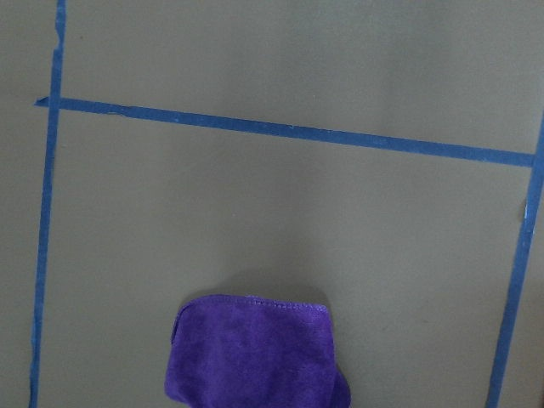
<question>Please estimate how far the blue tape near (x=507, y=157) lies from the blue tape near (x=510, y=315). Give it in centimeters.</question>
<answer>I get 12.4 centimeters.</answer>
